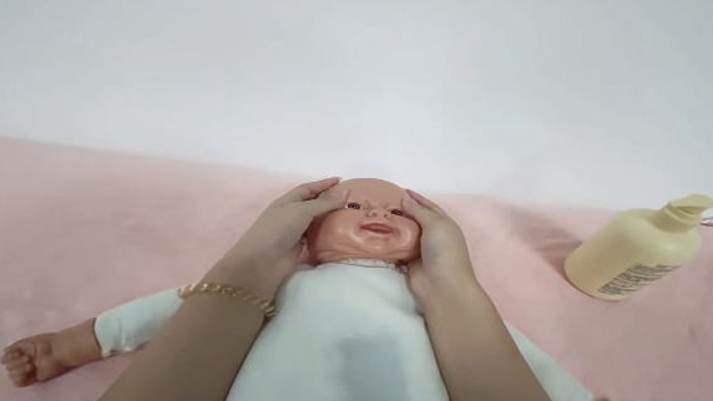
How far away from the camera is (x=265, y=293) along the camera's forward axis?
0.301 metres

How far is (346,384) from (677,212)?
1.048 feet

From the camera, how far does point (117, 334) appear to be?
0.296m

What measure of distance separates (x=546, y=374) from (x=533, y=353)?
1.9 cm

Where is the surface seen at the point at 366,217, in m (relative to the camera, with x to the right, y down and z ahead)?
(0.008, 0.018, 0.338)

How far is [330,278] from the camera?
31.8cm

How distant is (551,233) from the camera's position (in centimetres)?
49.8

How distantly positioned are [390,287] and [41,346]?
0.251m

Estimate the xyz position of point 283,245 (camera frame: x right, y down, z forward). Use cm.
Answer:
(-5.6, 4.4, 30.7)

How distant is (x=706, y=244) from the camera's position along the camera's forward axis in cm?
54.3

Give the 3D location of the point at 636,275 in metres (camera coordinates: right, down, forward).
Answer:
(0.265, 0.093, 0.373)

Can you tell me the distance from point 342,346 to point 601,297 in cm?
30.7

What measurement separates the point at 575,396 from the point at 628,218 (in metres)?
0.200

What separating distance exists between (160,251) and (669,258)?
47.7 centimetres

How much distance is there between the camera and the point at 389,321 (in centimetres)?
29.6

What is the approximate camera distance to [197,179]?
19.57 inches

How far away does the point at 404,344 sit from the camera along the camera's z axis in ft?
0.941

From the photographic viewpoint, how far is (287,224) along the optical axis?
310 mm
